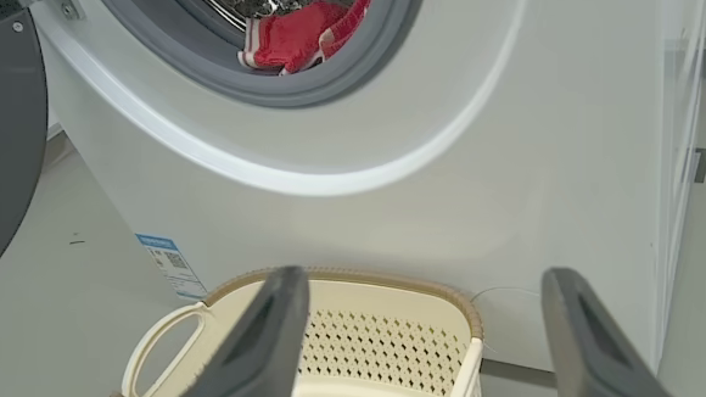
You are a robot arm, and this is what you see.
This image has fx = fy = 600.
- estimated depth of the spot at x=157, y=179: 63 centimetres
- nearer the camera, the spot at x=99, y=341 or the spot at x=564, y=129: The spot at x=564, y=129
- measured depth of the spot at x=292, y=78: 50 centimetres
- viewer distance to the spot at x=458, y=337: 50 centimetres
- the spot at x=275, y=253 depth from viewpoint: 61 centimetres
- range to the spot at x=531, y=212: 43 centimetres
